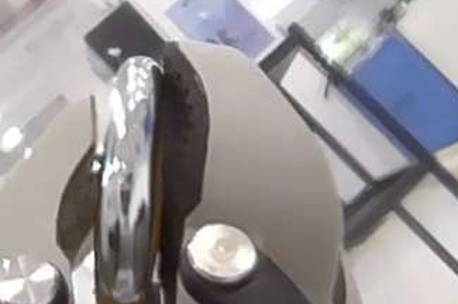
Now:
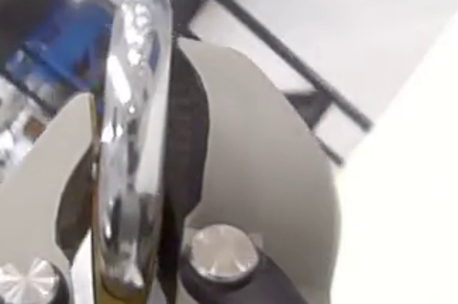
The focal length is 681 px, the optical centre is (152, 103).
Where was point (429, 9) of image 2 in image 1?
out of view
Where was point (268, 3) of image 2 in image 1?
out of view
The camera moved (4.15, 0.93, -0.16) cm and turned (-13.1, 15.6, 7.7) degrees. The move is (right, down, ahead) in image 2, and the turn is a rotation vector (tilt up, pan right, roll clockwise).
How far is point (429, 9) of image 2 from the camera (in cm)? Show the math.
Match in image 1: out of view, so can't triangulate
Depth: about 225.3 cm
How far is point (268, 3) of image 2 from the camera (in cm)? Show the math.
Match in image 1: out of view, so can't triangulate
Depth: about 400.3 cm
